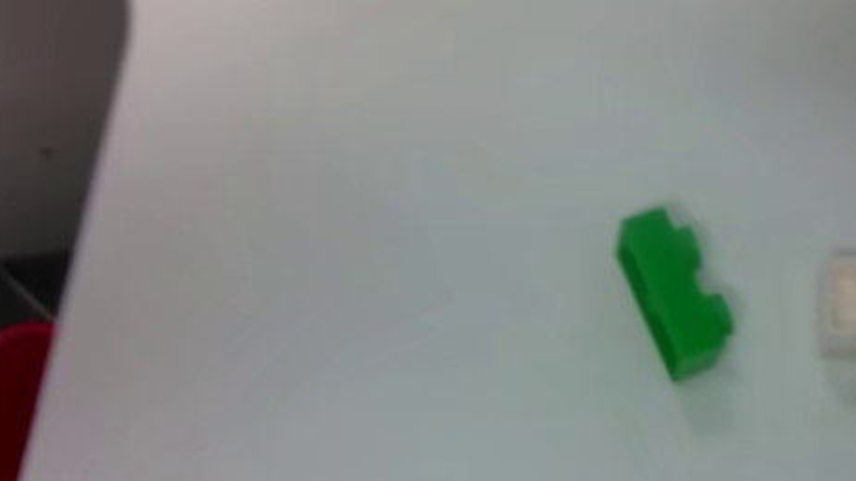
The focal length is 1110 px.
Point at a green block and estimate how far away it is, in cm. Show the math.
Location: (691, 325)
Edge pixels: (641, 214), (710, 365)
Span in the image = √((710 - 641)² + (365 - 214)²) = 166 px
Physical span ≈ 3.3 cm
Distance from the camera = focal length × physical span / span in the image = 1110 × 3.3 / 166 = 22.1 cm
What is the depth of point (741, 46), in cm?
24.7
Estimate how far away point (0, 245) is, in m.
0.98
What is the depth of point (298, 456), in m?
0.22
